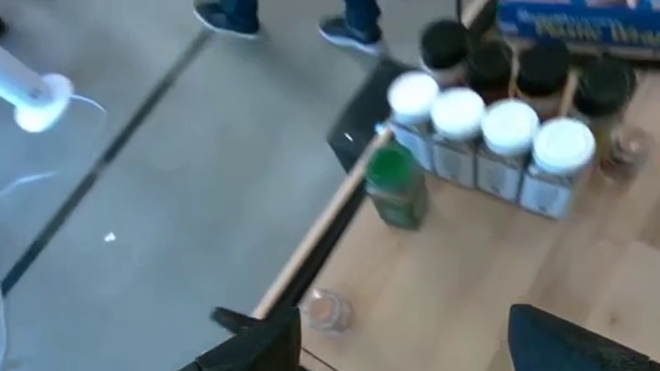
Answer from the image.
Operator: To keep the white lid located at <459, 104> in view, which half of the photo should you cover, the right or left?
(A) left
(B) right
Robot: A
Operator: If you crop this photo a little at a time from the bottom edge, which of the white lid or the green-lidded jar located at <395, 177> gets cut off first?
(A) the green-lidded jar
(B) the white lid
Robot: A
